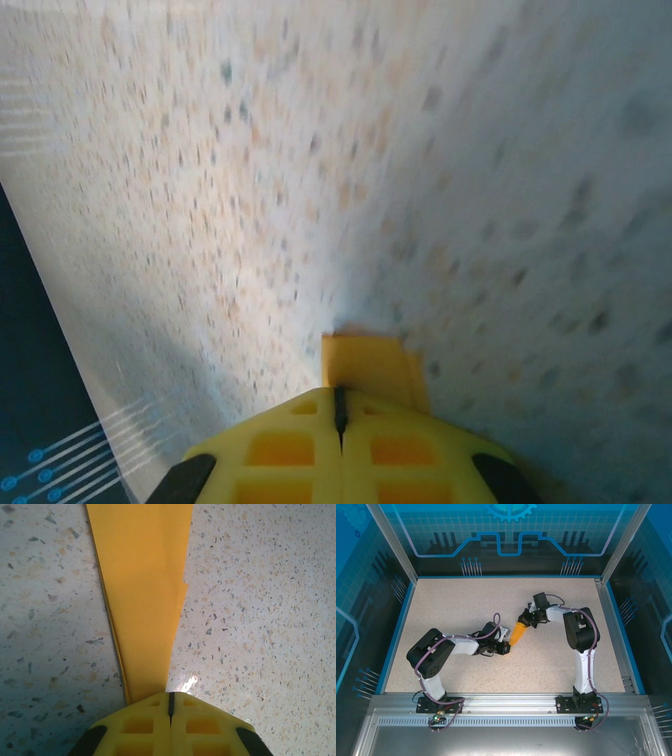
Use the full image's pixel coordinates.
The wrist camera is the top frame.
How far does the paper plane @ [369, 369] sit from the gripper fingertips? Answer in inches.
0.6 inches.

